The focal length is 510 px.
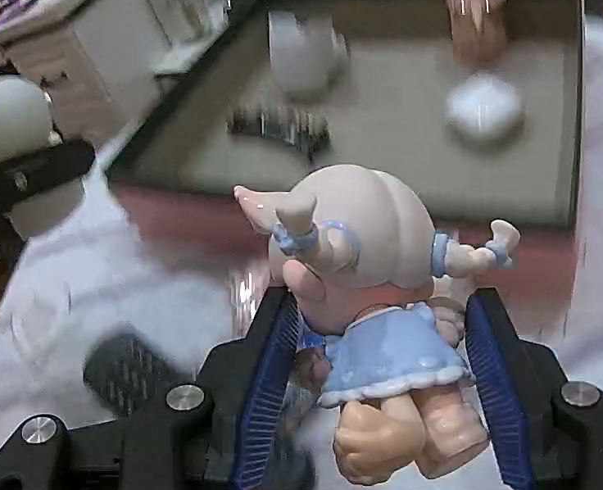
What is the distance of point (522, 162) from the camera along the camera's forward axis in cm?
26.7

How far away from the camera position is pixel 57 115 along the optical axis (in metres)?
1.192

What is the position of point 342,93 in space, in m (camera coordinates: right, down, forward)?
(0.029, -0.112, 0.363)

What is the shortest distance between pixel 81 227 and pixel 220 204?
0.557ft

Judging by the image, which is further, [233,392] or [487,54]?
[487,54]

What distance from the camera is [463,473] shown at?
0.605ft

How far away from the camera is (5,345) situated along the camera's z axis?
323mm

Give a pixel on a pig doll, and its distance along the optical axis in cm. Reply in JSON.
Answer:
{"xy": [380, 311], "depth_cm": 10.8}

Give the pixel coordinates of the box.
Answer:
[577,123]

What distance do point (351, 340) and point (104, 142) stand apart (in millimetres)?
1257

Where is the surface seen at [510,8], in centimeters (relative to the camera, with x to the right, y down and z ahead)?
(15.3, -17.4, 32.2)

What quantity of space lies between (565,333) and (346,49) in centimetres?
29.3

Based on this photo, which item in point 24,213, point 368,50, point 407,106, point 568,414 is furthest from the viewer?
point 368,50

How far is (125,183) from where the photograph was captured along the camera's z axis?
11.87 inches

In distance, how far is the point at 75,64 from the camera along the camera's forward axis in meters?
1.009

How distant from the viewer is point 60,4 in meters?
0.894

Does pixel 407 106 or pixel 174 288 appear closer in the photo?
pixel 174 288

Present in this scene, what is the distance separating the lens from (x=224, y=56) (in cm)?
39.2

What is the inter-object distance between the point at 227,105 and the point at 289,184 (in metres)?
0.125
